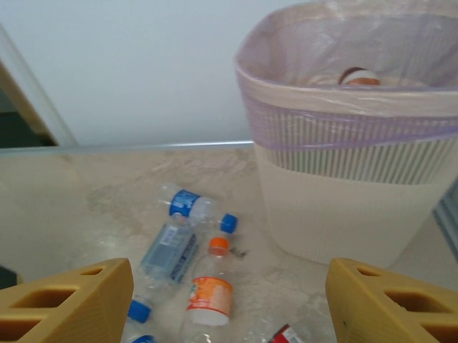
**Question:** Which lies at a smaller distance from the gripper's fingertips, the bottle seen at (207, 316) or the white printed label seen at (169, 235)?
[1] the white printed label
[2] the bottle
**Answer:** 2

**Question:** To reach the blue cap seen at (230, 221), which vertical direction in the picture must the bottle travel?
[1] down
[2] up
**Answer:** 2

